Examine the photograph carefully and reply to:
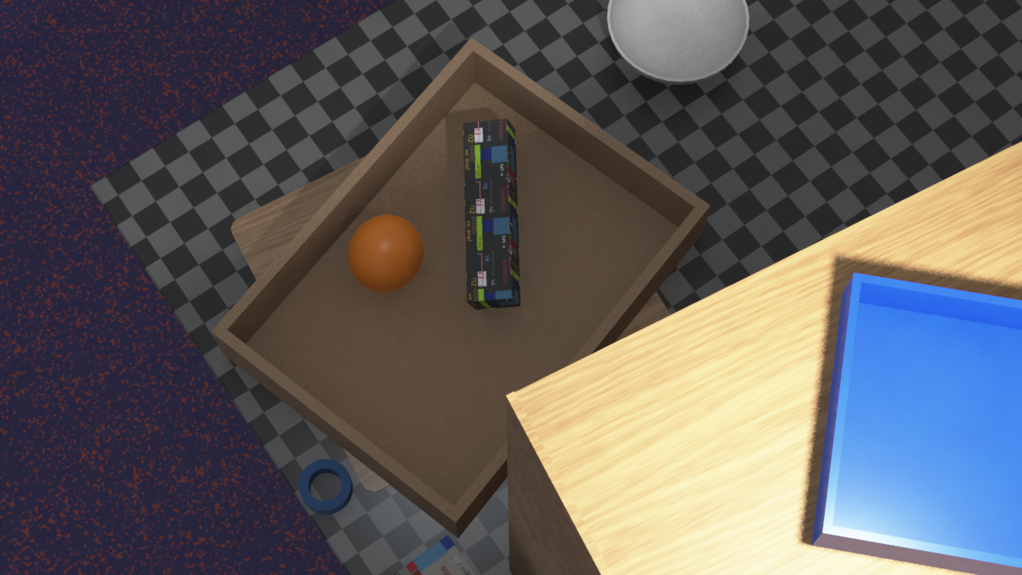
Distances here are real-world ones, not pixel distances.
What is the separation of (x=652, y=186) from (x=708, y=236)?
0.288 feet

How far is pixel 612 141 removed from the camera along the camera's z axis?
1692 mm

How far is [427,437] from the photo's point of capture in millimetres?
1666

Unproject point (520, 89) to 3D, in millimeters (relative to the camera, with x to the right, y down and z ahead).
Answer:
(9, -201, 1725)

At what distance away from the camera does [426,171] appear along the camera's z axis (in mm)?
1760

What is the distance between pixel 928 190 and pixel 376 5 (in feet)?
5.531

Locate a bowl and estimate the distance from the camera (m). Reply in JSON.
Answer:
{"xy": [678, 36], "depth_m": 1.810}

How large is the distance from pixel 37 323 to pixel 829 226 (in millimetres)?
1273

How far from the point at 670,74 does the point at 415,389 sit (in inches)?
17.01

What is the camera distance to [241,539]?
7.831ft

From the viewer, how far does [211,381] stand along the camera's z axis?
2.464 metres

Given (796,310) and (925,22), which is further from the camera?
(925,22)

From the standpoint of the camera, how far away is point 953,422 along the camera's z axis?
3.423 ft

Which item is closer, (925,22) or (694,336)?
(694,336)

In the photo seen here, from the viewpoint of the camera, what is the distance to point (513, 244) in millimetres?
1681

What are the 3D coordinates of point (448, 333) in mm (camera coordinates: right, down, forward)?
(-62, 46, 1701)

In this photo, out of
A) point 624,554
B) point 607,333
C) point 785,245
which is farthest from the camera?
point 785,245

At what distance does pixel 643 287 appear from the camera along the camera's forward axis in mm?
1641
